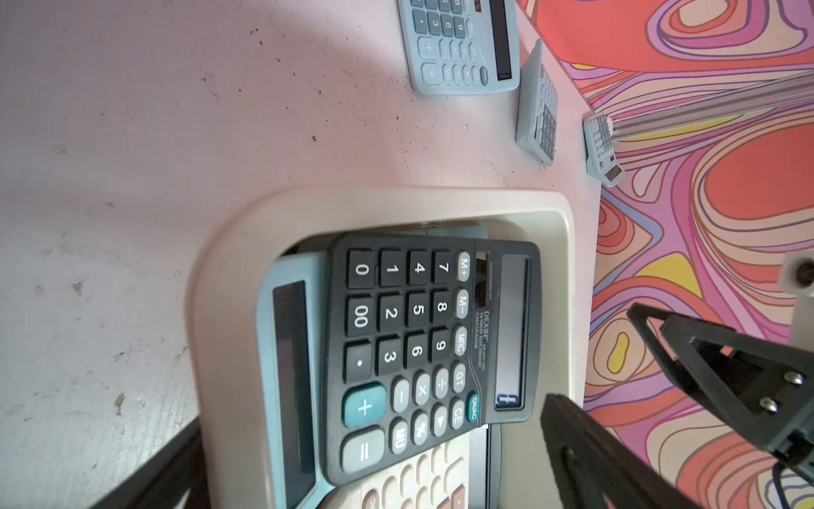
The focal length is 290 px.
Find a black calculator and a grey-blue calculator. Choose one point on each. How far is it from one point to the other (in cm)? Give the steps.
Black calculator: pixel (436, 304), depth ≈ 15.4 cm
Grey-blue calculator: pixel (462, 43), depth ≈ 30.0 cm
Offset across the image ≈ 23.5 cm
Depth offset = 30.0 - 15.4 = 14.6 cm
Straight-line distance = √(offset across the image² + depth offset²) = √(23.5² + 14.6²) = 27.7 cm
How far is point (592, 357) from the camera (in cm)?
71.4
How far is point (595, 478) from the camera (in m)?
0.075
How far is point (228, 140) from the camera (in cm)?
18.5
